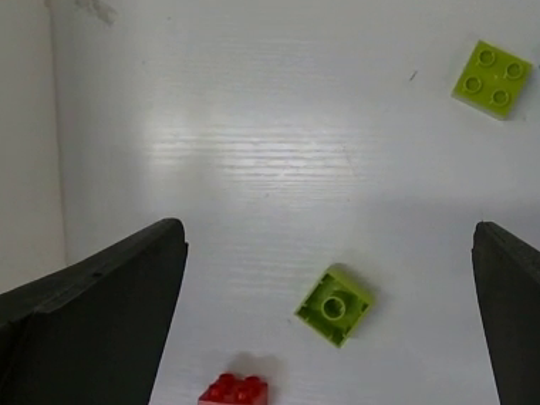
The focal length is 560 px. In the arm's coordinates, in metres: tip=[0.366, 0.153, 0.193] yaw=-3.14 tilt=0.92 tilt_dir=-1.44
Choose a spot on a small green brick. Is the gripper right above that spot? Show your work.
Small green brick: pixel (336, 304)
Spot straight below the gripper: (390, 207)
Offset right in the image ≈ -0.030 m
Offset up in the image ≈ -0.055 m
Image right, in the arm's axes = (cos(yaw), sin(yaw)) = (cos(-3.14), sin(-3.14)) = (-1.000, -0.002)
Image up, in the arm's axes = (-sin(yaw), cos(yaw)) = (0.002, -1.000)
Move = offset right · image right + offset up · image up = -0.030 · (-1.000, -0.002) + (-0.055) · (0.002, -1.000) = (0.030, 0.055) m
Goal = tip + move = (0.366, 0.153) + (0.030, 0.055) = (0.396, 0.208) m
Distance to move = √(0.030² + 0.055²) = 0.063 m
Lined up (within 0.02 m)? 0.063 ≥ 0.02, so no
